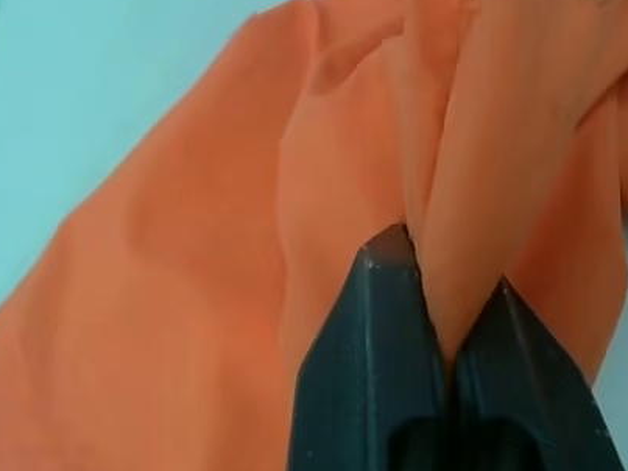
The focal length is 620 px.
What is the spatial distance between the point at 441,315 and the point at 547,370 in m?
0.01

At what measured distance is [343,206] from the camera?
0.11m

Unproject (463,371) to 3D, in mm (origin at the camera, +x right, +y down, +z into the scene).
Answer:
(16, 14, 64)

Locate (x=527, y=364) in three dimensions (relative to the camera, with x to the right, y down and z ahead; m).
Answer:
(0.022, 0.014, 0.064)

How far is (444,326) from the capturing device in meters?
0.07

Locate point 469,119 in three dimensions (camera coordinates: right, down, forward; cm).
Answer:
(1.7, -1.2, 6.4)

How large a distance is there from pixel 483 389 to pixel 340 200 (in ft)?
0.18

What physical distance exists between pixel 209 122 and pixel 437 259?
0.366ft

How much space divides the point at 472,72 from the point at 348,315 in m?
0.03

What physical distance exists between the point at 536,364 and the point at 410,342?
0.01 metres

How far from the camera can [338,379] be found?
6.3 centimetres

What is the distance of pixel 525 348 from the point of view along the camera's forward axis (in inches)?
2.55

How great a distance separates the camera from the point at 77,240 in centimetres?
16.3

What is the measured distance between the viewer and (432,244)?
0.223 feet

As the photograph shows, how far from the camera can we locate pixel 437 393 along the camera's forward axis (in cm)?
6.1

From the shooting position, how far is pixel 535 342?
0.07m

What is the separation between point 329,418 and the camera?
61 millimetres
